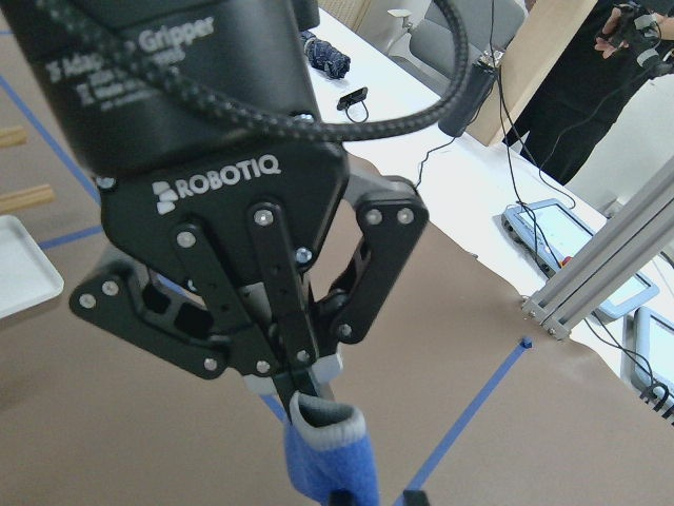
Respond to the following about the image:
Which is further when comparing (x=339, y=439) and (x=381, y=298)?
(x=381, y=298)

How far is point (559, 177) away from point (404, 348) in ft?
3.973

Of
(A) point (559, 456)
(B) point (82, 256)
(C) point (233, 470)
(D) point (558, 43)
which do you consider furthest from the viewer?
(D) point (558, 43)

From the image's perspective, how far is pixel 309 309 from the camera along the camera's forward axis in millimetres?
170

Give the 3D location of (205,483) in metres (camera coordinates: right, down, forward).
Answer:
(-0.103, 0.181, 0.380)

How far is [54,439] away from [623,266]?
59.5cm

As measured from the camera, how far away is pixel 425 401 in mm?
510

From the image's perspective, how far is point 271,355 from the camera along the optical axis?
174 millimetres

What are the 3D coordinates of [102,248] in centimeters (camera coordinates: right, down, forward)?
(-24.2, -0.3, 50.0)

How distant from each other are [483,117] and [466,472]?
1.005 metres

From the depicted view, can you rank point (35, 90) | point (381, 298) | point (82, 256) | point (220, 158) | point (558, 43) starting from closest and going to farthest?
point (220, 158) < point (381, 298) < point (82, 256) < point (35, 90) < point (558, 43)

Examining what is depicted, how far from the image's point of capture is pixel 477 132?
1.287 meters

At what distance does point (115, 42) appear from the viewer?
0.113 metres

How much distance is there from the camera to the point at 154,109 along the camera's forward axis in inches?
4.82

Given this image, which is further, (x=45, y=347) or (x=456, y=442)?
(x=456, y=442)

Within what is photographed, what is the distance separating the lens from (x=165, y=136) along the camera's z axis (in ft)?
0.413

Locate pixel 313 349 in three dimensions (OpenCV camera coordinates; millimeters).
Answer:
(-9, 35, 173)

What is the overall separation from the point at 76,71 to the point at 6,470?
0.343 metres

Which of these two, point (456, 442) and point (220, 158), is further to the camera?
point (456, 442)

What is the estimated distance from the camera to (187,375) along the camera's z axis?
0.436 meters

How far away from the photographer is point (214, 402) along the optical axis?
16.84 inches

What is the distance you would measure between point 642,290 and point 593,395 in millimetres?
476

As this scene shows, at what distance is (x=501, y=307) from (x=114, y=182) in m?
0.606
